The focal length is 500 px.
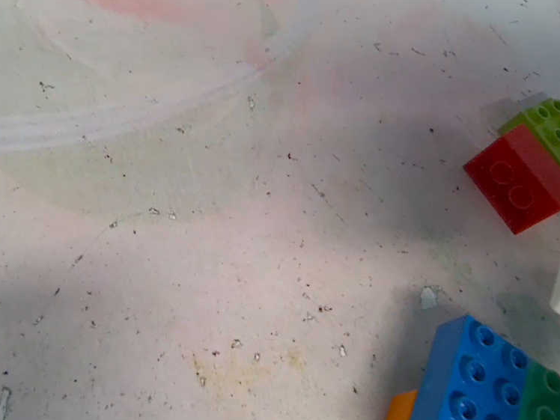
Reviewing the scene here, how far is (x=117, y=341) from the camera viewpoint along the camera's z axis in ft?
0.677

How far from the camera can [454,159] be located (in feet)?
1.085

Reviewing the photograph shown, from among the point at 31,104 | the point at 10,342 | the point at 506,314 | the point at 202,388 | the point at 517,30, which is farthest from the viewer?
the point at 517,30

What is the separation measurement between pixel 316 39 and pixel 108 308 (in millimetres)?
208

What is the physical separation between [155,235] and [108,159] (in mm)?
44

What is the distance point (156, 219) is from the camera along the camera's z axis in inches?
9.31

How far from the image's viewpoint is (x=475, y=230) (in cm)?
31.2

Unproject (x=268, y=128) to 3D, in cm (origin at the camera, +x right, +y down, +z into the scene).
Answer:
(-0.9, -4.2, 28.6)

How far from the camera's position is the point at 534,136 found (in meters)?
0.312

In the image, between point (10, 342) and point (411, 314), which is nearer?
point (10, 342)

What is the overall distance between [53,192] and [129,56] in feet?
0.291

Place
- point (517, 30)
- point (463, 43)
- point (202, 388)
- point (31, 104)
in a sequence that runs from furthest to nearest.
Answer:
1. point (517, 30)
2. point (463, 43)
3. point (31, 104)
4. point (202, 388)

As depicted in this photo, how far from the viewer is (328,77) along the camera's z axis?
320 mm

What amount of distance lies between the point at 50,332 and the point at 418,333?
7.02 inches

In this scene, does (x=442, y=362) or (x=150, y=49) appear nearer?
(x=442, y=362)

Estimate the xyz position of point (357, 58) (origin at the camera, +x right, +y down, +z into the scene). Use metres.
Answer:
(0.045, -0.088, 0.336)

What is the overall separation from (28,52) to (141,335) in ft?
0.496

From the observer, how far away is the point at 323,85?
31.5cm

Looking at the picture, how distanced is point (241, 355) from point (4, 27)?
20.0 centimetres

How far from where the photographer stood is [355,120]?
313 millimetres

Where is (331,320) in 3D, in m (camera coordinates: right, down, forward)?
(0.022, 0.051, 0.251)

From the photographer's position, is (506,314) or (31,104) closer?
(31,104)

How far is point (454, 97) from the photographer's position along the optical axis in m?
0.354
